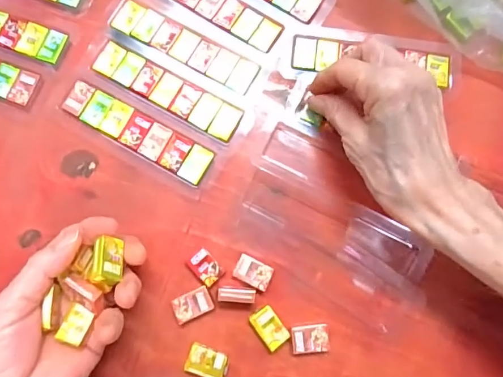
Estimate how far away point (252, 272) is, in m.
0.283
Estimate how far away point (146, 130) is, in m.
0.306
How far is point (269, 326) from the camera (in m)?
0.273
